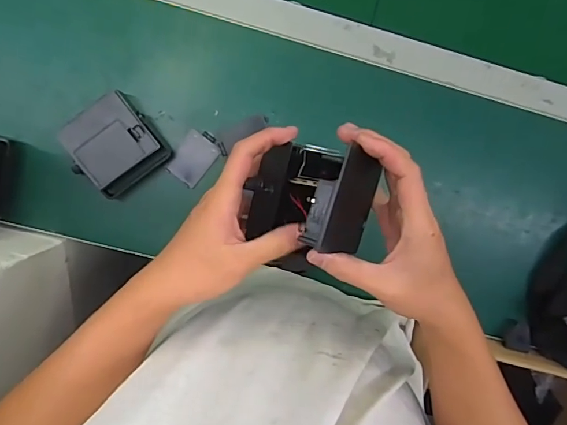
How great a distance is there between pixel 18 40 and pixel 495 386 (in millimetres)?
602

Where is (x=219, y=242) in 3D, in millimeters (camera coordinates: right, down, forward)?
(-45, 22, 326)

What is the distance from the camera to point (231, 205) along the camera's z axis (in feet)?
1.07

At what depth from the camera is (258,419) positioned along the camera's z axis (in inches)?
10.67

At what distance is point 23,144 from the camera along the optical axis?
53.1cm

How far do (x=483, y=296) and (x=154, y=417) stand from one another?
0.47m

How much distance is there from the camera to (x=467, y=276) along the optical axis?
59.5cm

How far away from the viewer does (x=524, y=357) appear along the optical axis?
0.58 meters

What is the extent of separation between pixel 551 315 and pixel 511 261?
0.265 feet

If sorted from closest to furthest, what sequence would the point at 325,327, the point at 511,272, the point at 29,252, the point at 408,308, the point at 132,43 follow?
1. the point at 408,308
2. the point at 325,327
3. the point at 29,252
4. the point at 132,43
5. the point at 511,272

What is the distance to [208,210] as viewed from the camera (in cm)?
32.9

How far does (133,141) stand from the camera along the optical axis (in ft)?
1.68

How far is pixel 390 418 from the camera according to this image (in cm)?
33.1

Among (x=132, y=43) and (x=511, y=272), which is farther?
(x=511, y=272)

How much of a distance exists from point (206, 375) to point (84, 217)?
1.068 ft

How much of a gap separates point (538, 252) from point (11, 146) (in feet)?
2.17

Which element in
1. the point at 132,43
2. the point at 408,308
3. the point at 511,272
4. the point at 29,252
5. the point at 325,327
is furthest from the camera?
the point at 511,272

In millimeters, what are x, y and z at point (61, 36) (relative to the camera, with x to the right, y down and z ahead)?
(-259, -206, 535)

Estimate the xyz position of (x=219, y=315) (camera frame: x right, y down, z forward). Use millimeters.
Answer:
(-53, 86, 381)

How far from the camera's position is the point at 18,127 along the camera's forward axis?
0.54 m

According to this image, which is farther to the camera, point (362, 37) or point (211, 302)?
point (362, 37)

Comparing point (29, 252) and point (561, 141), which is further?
point (561, 141)

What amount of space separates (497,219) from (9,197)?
0.60 meters
